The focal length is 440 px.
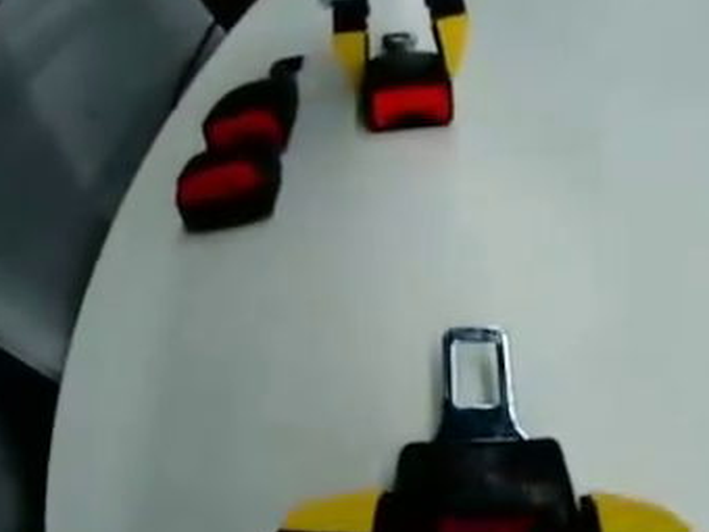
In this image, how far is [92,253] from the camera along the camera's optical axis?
253 millimetres

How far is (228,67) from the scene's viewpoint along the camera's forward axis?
15.10 inches

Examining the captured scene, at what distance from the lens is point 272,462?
141mm

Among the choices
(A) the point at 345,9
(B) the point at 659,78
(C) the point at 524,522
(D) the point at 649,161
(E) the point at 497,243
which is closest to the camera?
(C) the point at 524,522

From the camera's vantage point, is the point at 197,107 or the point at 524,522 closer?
the point at 524,522

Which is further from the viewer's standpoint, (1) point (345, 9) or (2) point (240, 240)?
(1) point (345, 9)

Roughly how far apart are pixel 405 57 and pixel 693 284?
218 millimetres

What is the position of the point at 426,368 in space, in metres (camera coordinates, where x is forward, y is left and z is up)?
(0.153, -0.025, -0.036)

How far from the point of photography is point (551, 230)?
18.4 centimetres

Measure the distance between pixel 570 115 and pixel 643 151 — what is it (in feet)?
0.17

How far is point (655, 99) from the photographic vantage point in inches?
10.03

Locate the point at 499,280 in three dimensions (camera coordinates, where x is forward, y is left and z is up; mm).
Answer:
(172, -59, -6)

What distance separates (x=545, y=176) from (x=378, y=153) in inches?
3.62

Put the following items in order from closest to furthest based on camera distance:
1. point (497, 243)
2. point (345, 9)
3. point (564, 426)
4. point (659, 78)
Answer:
point (564, 426), point (497, 243), point (345, 9), point (659, 78)

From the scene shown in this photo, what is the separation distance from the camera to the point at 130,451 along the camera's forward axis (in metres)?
0.15

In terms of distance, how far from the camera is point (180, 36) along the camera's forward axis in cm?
41.1

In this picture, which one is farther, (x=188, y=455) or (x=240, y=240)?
(x=240, y=240)

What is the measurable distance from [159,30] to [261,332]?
37.8cm

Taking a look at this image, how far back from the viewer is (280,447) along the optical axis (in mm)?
144

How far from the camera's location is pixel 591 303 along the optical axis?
15.6 cm

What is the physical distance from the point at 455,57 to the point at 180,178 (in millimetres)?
178

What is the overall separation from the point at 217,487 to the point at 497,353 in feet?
0.36

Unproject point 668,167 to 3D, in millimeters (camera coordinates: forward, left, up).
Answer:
(202, -175, 62)
